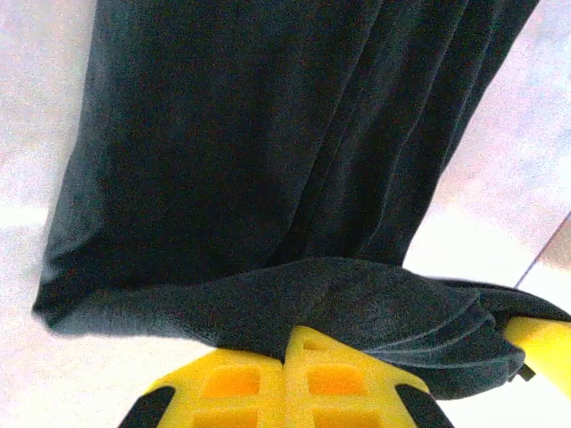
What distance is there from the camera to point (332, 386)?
0.072 metres

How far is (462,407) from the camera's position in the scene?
26.47 inches

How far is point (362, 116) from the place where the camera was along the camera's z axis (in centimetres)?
19.4

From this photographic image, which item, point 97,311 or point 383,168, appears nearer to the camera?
point 97,311

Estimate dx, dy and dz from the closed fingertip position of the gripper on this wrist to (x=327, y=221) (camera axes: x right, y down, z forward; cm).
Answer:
(2.8, -3.1, 12.0)

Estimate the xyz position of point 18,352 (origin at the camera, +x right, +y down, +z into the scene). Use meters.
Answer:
(-0.121, 0.064, 0.161)

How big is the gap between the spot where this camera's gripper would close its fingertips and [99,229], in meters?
0.093

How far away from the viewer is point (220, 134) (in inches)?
6.15

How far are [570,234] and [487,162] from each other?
0.406 metres

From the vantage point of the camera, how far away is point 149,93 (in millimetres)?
129

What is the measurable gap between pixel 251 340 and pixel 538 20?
0.957 feet

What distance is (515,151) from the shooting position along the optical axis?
31.8 centimetres

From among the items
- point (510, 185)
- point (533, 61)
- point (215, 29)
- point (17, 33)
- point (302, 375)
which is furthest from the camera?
point (510, 185)

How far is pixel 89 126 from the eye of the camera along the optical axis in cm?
12.5

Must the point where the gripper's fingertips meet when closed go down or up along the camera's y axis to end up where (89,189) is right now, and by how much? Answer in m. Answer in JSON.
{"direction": "up", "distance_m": 0.045}

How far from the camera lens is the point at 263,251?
0.191m

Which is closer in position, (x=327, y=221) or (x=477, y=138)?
(x=327, y=221)

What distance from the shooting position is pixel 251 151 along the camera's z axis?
0.547ft

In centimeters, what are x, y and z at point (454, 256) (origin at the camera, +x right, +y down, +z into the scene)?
(18.3, 4.3, 36.5)

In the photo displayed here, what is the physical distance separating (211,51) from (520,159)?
32.2cm

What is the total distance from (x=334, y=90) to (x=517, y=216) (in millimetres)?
346

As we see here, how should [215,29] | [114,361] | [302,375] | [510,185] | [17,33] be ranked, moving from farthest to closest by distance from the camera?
[510,185]
[114,361]
[215,29]
[17,33]
[302,375]

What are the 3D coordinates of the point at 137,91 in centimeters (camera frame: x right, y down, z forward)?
(-5.2, -4.5, 12.7)

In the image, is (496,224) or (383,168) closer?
(383,168)

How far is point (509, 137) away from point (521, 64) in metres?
0.067

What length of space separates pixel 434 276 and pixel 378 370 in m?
0.331

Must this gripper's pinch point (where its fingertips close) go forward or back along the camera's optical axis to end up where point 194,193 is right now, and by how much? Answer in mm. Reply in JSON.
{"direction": "forward", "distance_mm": 69}
